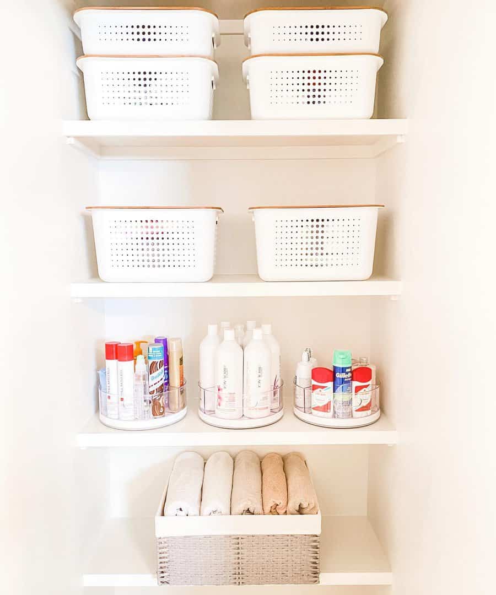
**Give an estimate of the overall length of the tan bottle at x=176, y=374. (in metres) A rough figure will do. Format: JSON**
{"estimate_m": 0.2}

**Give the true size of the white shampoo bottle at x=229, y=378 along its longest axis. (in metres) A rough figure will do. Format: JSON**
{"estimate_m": 0.3}

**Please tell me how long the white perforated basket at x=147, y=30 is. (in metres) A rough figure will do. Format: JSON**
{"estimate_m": 0.4}

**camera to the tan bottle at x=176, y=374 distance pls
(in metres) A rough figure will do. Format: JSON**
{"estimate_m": 2.5}

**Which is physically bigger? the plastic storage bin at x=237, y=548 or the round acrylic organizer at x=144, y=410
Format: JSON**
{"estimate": "plastic storage bin"}

